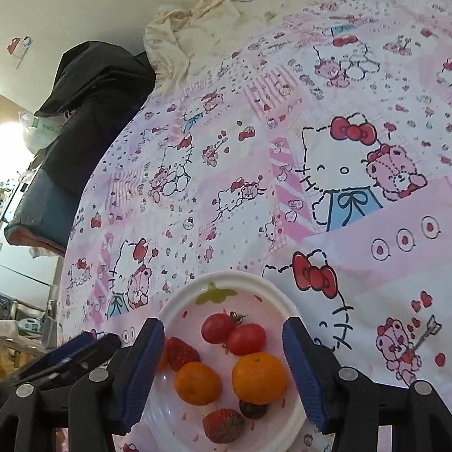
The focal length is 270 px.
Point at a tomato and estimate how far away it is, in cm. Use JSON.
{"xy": [249, 338], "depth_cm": 21.9}
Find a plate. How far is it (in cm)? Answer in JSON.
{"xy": [174, 421], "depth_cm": 24.3}
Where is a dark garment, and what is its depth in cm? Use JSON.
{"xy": [102, 82], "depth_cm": 82.7}
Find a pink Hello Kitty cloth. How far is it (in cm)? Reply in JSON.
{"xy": [379, 156], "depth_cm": 20.1}
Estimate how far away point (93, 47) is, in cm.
82.8
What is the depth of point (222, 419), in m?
0.195
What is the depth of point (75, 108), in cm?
88.8
